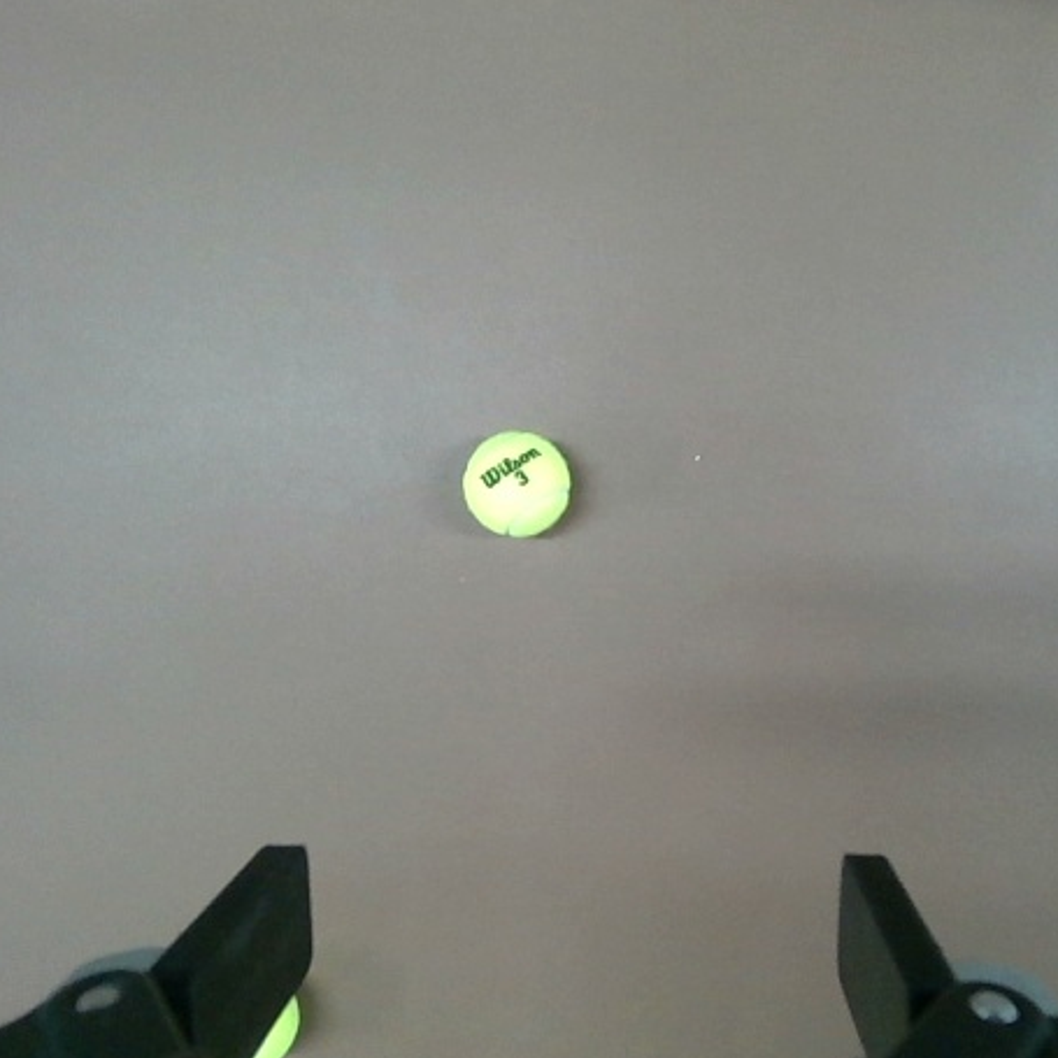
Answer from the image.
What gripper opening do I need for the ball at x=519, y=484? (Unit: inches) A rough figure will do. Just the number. 3
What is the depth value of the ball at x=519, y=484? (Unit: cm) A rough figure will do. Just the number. 56
